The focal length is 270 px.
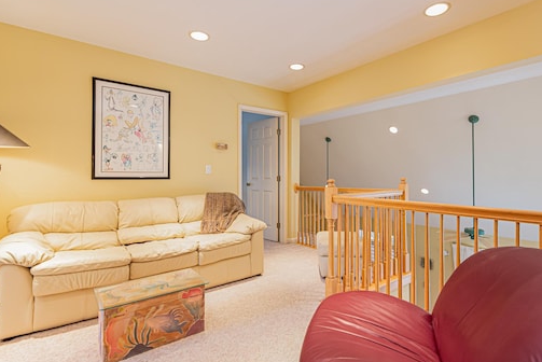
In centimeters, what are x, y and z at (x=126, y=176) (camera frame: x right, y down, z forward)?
(-163, -5, 323)

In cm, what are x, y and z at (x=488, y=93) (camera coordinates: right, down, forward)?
(258, -104, 312)

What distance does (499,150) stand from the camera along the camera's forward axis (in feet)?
10.7

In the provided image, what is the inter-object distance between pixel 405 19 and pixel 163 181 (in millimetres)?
3088

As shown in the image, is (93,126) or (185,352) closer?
(185,352)

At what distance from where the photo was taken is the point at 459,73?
96.9 inches

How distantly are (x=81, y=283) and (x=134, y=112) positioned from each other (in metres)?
1.91

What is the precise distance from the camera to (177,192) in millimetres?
3593

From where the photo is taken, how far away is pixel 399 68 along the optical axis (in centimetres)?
294

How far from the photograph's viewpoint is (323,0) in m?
2.15

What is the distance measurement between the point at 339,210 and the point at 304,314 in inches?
36.4

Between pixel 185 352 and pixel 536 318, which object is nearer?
pixel 536 318

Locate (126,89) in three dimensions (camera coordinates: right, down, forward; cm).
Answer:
(-160, -101, 319)

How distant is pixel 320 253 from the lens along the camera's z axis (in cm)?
278

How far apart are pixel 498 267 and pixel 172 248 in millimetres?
2357

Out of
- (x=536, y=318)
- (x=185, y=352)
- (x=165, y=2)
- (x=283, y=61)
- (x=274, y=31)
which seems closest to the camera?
(x=536, y=318)

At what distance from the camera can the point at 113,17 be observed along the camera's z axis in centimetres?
249

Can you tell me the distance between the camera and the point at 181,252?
2.56 m

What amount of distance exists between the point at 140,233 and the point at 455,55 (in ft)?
11.4

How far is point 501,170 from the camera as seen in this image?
3.35 metres

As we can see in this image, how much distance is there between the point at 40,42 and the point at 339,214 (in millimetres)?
3227

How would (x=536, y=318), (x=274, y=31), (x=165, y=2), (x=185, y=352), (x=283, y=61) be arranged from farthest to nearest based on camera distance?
(x=283, y=61), (x=274, y=31), (x=165, y=2), (x=185, y=352), (x=536, y=318)
